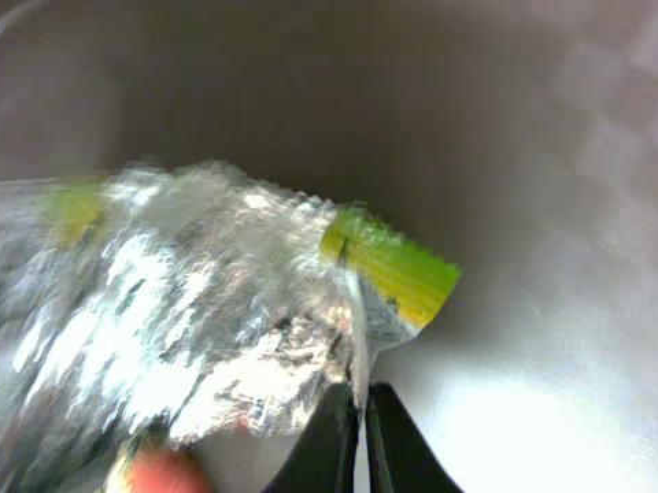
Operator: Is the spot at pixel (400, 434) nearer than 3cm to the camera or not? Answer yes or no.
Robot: No.
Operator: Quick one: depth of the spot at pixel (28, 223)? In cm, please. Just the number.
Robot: 11.1
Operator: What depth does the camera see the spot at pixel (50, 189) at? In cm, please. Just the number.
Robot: 11.0
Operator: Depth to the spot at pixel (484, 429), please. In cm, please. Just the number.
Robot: 10.8
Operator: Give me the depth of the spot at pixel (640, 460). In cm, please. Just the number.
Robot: 10.5
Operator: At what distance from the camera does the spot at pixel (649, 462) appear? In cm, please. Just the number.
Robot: 10.5
